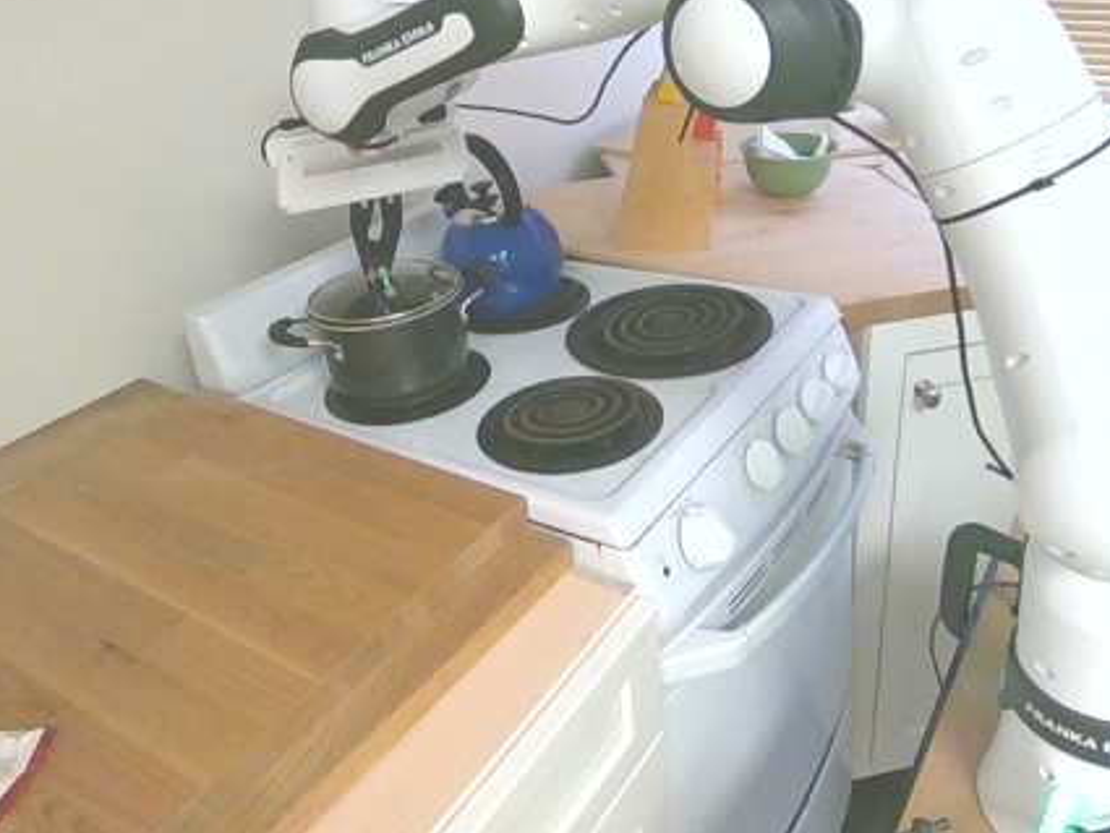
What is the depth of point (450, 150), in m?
1.072
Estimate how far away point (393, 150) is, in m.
1.052
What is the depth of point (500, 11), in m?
0.741
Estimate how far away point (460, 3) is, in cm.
75.1
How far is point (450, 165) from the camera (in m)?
1.085
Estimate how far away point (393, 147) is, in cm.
105.1
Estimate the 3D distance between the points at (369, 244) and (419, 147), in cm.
12.1
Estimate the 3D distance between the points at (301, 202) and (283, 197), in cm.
1.9
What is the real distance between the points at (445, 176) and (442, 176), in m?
0.003
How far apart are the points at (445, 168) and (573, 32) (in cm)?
35.8
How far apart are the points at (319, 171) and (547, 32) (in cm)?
36.7
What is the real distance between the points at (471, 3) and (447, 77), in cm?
6.4
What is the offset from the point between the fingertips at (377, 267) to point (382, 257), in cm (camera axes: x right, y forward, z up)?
0.9, -1.7, 1.1
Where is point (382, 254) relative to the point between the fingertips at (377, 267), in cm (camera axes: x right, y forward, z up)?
0.9, -1.9, 1.4
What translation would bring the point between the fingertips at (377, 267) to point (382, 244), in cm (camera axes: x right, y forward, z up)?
1.0, -2.6, 2.4
